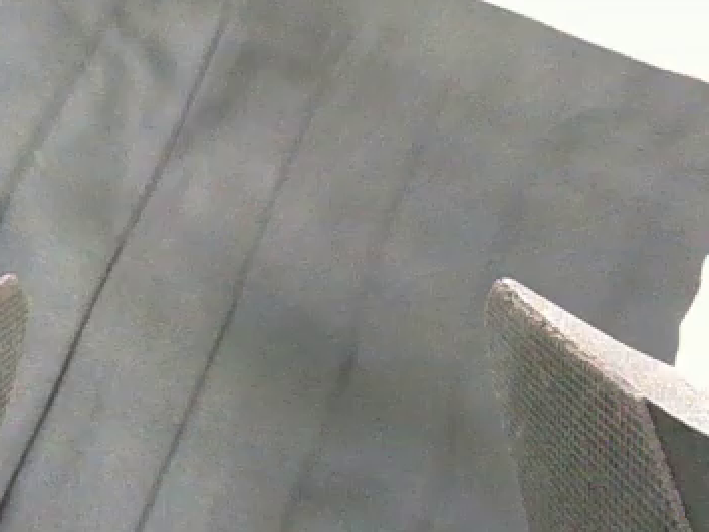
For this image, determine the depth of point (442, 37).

27.0 cm

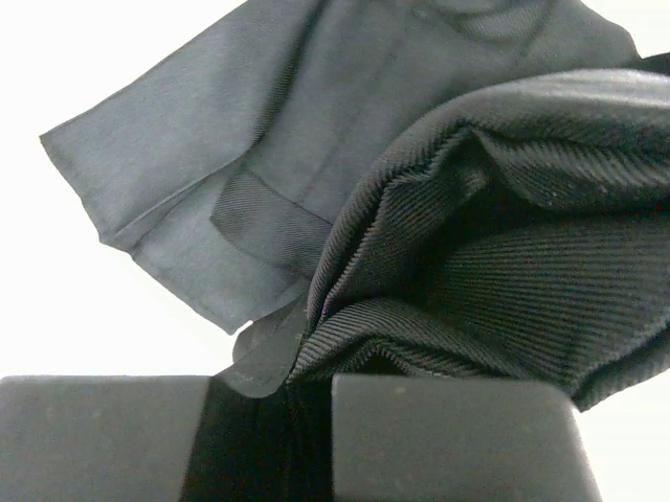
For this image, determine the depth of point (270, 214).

19.4 cm

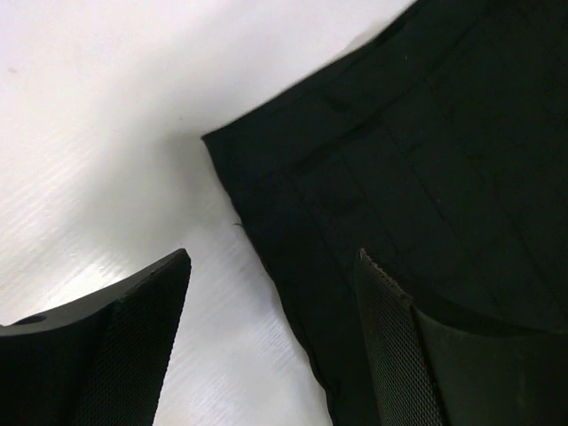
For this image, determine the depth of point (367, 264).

12.6 cm

